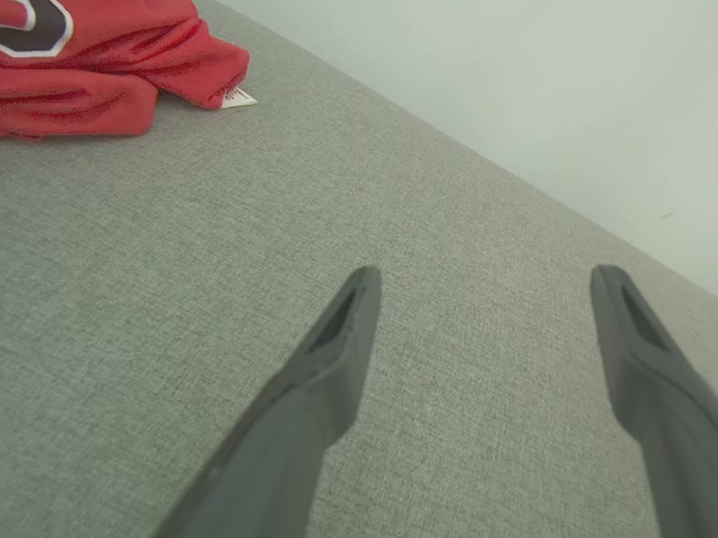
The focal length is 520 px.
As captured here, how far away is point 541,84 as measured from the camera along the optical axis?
0.539m

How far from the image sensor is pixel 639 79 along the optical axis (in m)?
0.502

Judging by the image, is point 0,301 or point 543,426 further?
point 543,426

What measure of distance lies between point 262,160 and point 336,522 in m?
0.196

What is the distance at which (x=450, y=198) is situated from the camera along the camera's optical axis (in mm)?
351

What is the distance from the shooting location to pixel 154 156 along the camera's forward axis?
273 millimetres

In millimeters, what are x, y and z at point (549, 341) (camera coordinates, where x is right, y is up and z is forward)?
(108, -42, 277)

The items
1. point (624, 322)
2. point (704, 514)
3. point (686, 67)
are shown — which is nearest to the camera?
point (704, 514)

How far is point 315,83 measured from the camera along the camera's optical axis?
412 mm

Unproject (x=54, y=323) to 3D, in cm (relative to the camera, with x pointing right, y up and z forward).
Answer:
(-10.3, -1.9, 20.1)

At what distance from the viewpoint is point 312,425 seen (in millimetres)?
81

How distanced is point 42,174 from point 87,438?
12.1 cm

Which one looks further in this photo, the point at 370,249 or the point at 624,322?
the point at 370,249

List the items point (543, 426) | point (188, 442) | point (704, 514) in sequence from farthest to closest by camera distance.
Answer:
point (543, 426), point (188, 442), point (704, 514)

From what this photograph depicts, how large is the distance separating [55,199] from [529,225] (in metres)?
0.282

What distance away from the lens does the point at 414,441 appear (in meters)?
0.210

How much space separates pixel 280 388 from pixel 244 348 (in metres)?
0.139

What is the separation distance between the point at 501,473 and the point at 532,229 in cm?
21.1

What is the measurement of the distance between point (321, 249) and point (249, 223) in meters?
0.036

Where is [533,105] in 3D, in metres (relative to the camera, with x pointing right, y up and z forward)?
(0.195, 0.186, 0.553)

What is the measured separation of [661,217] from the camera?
1.864 ft

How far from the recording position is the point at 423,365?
236 millimetres

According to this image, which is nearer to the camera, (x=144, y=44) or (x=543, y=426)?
(x=543, y=426)
